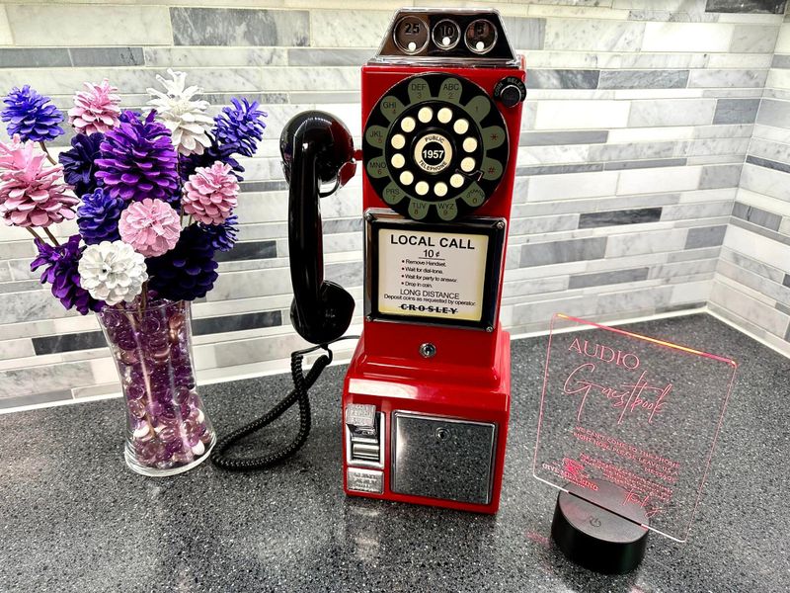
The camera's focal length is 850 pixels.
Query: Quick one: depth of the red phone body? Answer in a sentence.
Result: It's about 83.0 cm away.
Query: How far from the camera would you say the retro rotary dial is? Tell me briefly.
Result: Estimated at 73.1 cm.
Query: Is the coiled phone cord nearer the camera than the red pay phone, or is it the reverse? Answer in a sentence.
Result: The red pay phone is nearer the lens.
